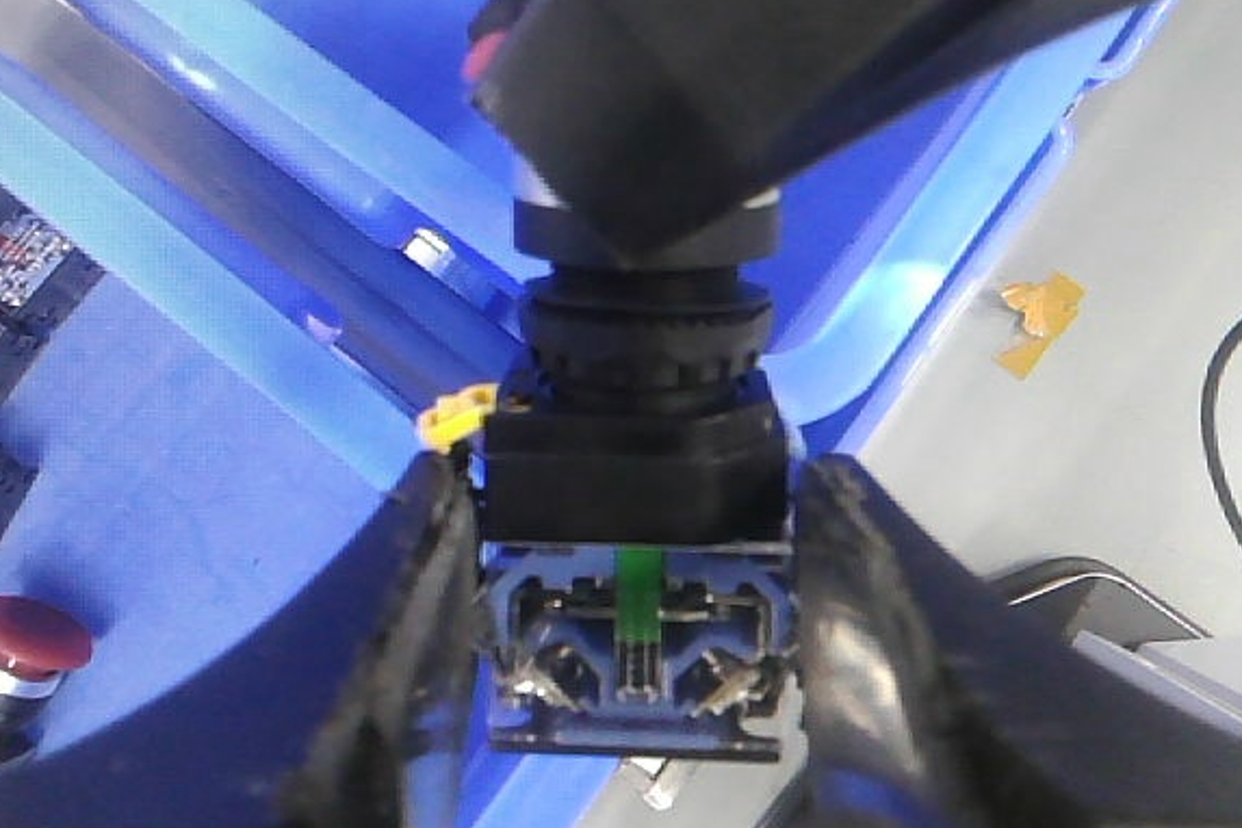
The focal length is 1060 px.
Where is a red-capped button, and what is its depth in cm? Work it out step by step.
Pixel: (31, 638)
Endpoints: (12, 673), (44, 604)
Size in pixels = √((44 - 12)² + (673 - 604)²) = 76 px
Physical size ≈ 2.5 cm
Depth = focal length × physical size / size in pixels = 1060 × 2.5 / 76 = 34.9 cm
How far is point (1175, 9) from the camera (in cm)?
127.1
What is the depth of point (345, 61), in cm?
40.7
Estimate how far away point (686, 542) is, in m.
0.107
